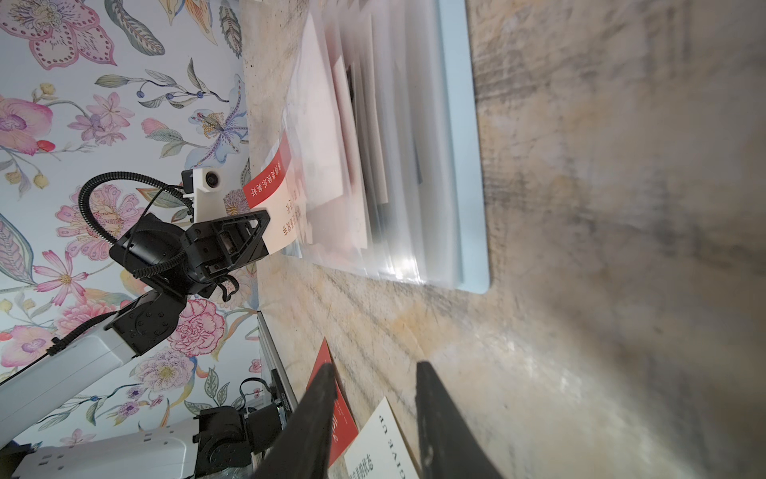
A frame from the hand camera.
[request] how much further does the gripper need to advance to be level with the red card seen at 344,426
I need it in millimeters.
[reply] 97 mm.
[request] Tell me whether the red card seen at 344,426 is above or below the gripper axis in the wrist view, and how far. I need it in millimeters.
[reply] Down by 200 mm.
[request] Work out how far left or right the red card seen at 344,426 is from the claw. I need it in millimeters.
[reply] Left by 31 mm.
